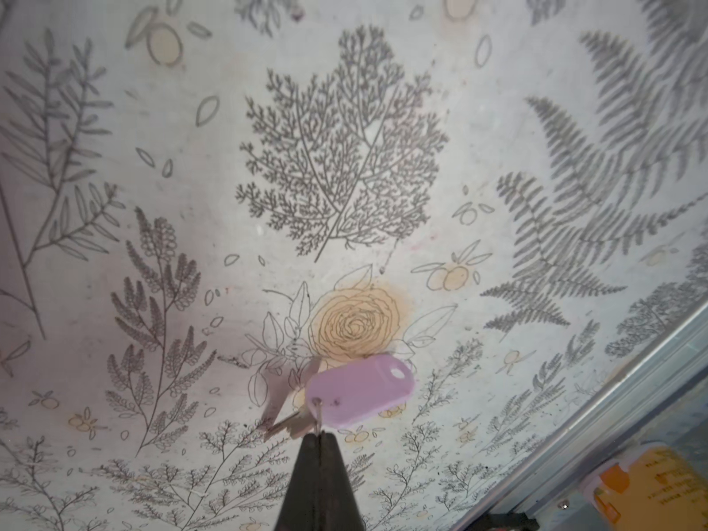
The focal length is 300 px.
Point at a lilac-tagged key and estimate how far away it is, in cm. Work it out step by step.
Pixel: (361, 388)
Endpoints: (307, 408), (412, 373)
Span in pixels = √((412 - 307)² + (408 - 373)²) = 111 px
Physical span ≈ 4.7 cm
Depth = focal length × physical span / span in pixels = 300 × 4.7 / 111 = 12.7 cm
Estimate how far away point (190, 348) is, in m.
0.112
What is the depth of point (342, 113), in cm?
8.2
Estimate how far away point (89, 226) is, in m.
0.084
